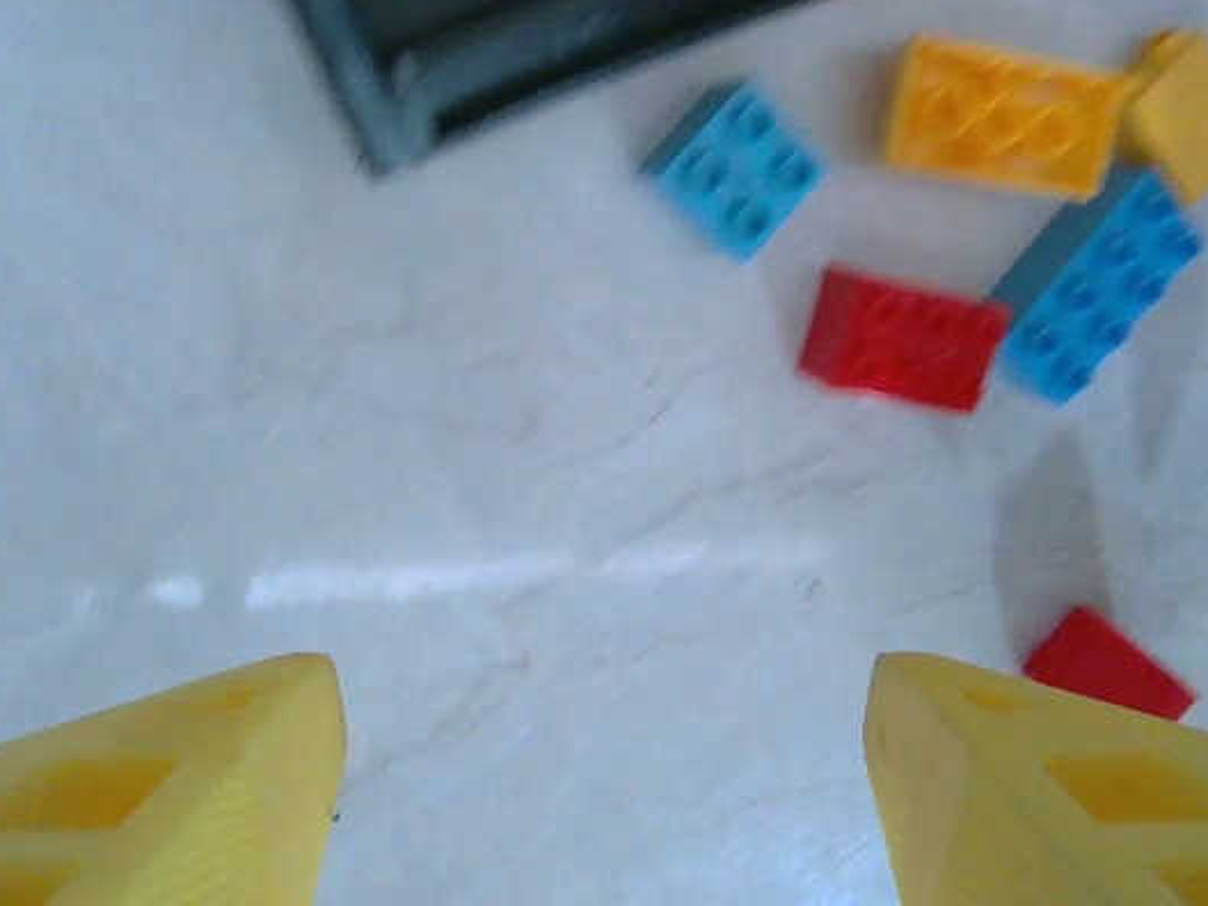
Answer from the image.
A gripper closing on the yellow brick @ (994, 117) needs an opening of about 32 millimetres.
The yellow brick @ (994, 117) has a depth from the camera of 230 millimetres.
